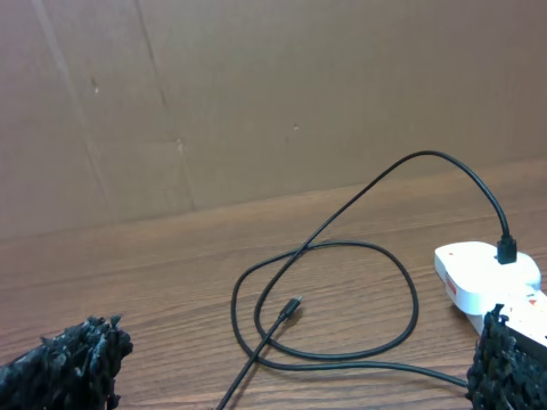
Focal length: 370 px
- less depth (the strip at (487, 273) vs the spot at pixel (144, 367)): The strip at (487, 273).
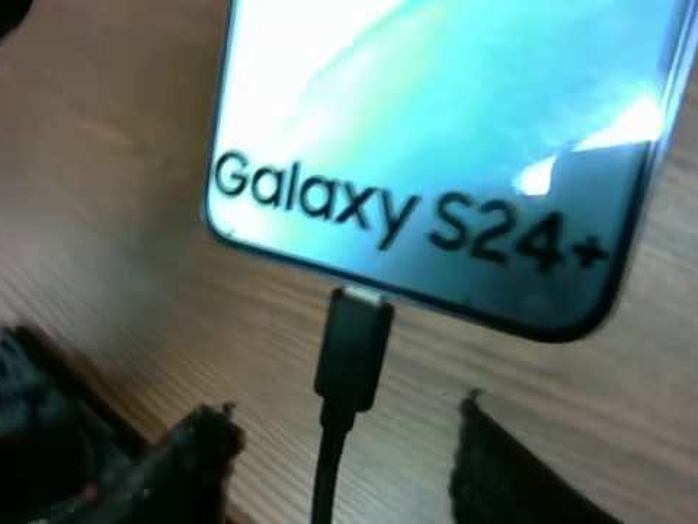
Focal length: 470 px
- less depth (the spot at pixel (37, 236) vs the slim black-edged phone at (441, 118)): The slim black-edged phone at (441, 118).
